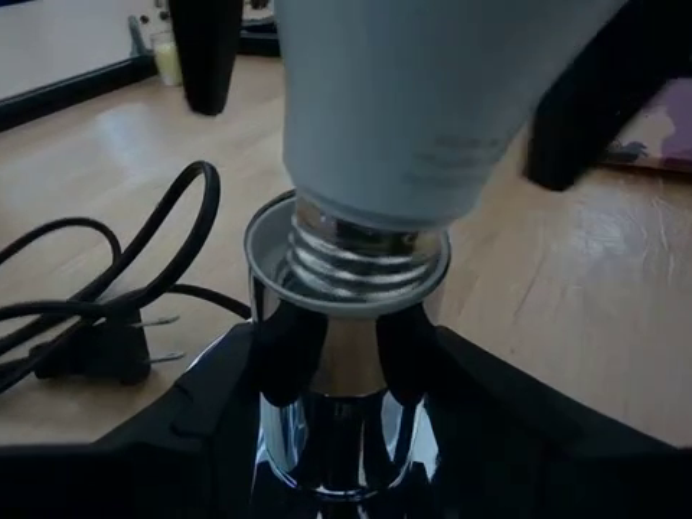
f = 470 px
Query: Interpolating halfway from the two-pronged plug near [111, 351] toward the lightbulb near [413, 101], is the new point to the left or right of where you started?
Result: right
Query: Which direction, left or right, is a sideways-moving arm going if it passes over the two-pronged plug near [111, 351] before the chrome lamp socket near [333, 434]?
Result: right
